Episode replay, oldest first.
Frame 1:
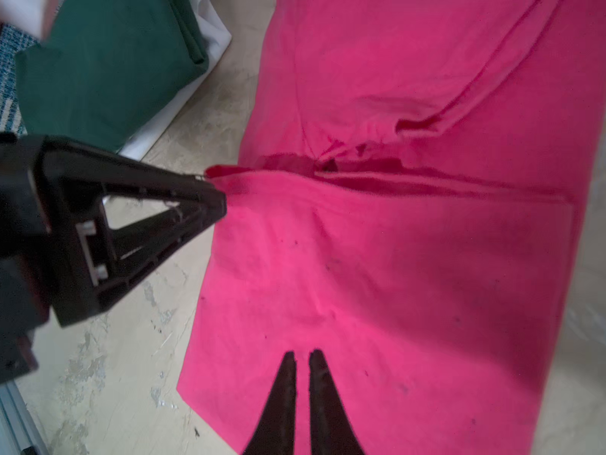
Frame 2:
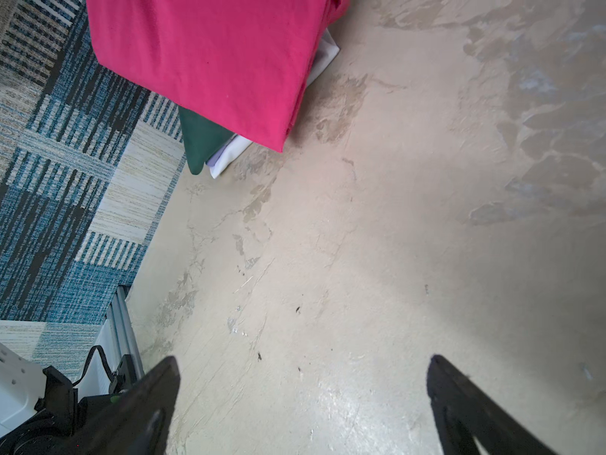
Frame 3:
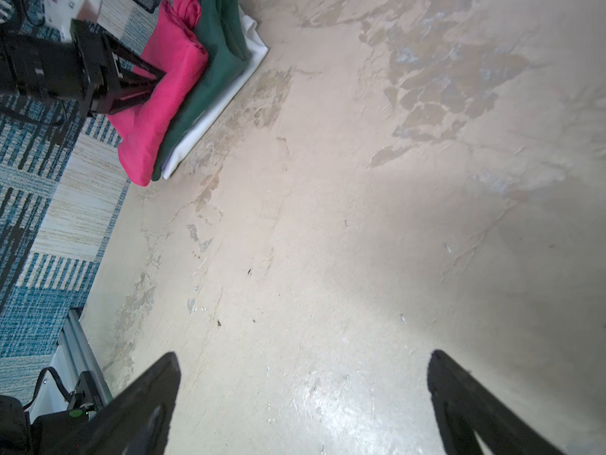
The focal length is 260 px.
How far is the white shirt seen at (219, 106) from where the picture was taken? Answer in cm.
38.3cm
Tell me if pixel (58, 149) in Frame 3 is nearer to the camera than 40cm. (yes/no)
no
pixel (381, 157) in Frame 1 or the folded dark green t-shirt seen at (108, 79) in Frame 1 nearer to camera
pixel (381, 157) in Frame 1
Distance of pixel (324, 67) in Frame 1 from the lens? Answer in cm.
17.4cm
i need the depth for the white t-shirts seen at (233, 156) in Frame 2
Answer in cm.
40.2cm
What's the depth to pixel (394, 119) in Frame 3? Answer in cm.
21.4cm
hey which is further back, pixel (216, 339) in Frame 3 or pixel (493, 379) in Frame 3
pixel (216, 339) in Frame 3
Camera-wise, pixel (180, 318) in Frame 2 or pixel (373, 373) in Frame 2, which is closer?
pixel (373, 373) in Frame 2
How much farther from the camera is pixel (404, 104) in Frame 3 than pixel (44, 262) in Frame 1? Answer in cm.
11.2cm
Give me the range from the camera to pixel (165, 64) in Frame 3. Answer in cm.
36.1cm
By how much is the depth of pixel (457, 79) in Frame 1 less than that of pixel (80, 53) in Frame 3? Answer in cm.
16.0cm
